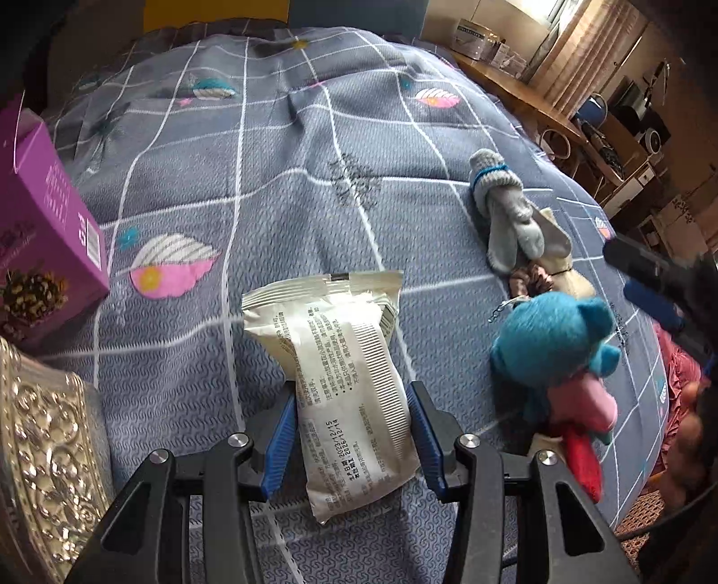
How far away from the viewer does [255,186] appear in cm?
18.8

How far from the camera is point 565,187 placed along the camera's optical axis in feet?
1.089

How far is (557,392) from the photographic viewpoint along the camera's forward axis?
142 mm

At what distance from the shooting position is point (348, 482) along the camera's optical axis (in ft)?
0.330

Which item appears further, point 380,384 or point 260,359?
point 260,359

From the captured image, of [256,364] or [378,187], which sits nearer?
[256,364]

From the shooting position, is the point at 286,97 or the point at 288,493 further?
the point at 286,97

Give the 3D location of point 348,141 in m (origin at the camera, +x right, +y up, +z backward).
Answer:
(-0.004, 0.168, -0.233)

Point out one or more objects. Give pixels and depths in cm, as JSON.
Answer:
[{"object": "white packet", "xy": [341, 373], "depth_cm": 10.8}, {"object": "bed", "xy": [278, 148], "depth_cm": 20.9}]

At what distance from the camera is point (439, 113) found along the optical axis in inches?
10.80

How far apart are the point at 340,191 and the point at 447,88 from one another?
0.287m

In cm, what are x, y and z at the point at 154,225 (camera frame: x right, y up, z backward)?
(-14.5, 6.4, -15.7)

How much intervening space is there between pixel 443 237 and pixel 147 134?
34.3 centimetres

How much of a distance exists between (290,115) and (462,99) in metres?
0.249

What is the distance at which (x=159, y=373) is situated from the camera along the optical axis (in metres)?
0.126

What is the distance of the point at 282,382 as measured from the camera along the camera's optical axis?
0.141 m

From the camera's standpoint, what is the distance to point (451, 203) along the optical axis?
0.230m

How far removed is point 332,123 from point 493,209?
0.176 metres
